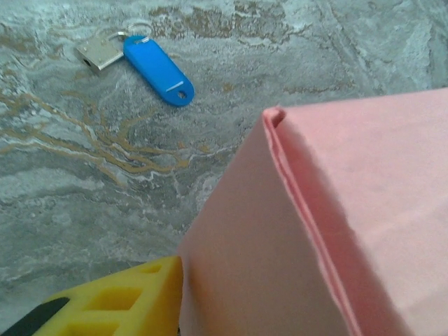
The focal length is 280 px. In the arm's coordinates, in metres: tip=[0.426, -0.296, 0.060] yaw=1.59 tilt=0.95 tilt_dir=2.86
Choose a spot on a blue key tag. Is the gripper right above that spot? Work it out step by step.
Blue key tag: pixel (159, 71)
Where the gripper would land: (231, 271)
Offset right in the image ≈ -0.031 m
Offset up in the image ≈ 0.107 m
Image right, in the arm's axes = (cos(yaw), sin(yaw)) = (cos(1.59), sin(1.59)) = (-0.019, 1.000)
Image up, in the arm's axes = (-sin(yaw), cos(yaw)) = (-1.000, -0.019)
Move = offset right × image right + offset up × image up = -0.031 × (-0.019, 1.000) + 0.107 × (-1.000, -0.019) = (-0.106, -0.033) m
Target = tip + move = (0.426, -0.296) + (-0.106, -0.033) = (0.320, -0.329) m
Distance to move = √((-0.106)² + (-0.033)²) = 0.111 m
Lined up (within 0.02 m)? 0.111 ≥ 0.02, so no
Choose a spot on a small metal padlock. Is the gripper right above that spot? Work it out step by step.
Small metal padlock: pixel (101, 50)
Where the gripper would land: (231, 271)
Offset right in the image ≈ -0.062 m
Offset up in the image ≈ 0.109 m
Image right, in the arm's axes = (cos(yaw), sin(yaw)) = (cos(1.59), sin(1.59)) = (-0.019, 1.000)
Image up, in the arm's axes = (-sin(yaw), cos(yaw)) = (-1.000, -0.019)
Move = offset right × image right + offset up × image up = -0.062 × (-0.019, 1.000) + 0.109 × (-1.000, -0.019) = (-0.108, -0.064) m
Target = tip + move = (0.426, -0.296) + (-0.108, -0.064) = (0.318, -0.360) m
Distance to move = √((-0.108)² + (-0.064)²) = 0.126 m
Lined up (within 0.02 m)? 0.126 ≥ 0.02, so no
